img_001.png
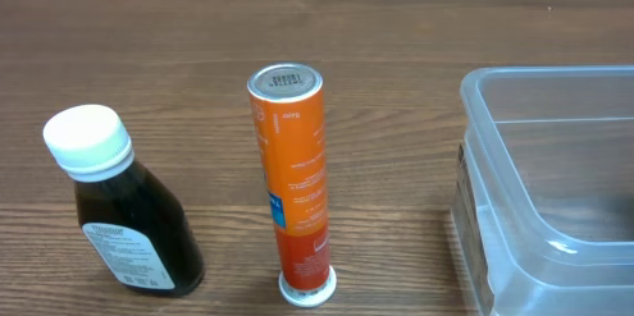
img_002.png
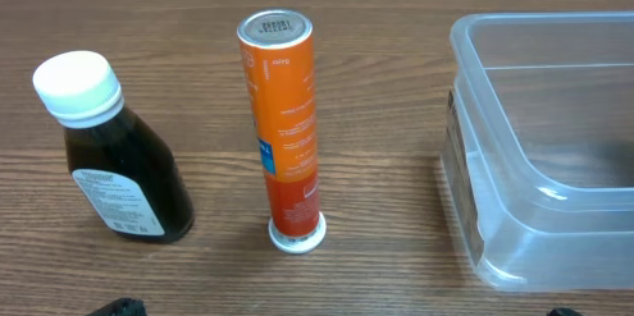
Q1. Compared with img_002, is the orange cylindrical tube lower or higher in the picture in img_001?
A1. lower

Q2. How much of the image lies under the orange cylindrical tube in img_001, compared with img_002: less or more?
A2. less

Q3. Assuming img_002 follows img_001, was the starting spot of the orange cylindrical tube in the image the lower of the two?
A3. yes

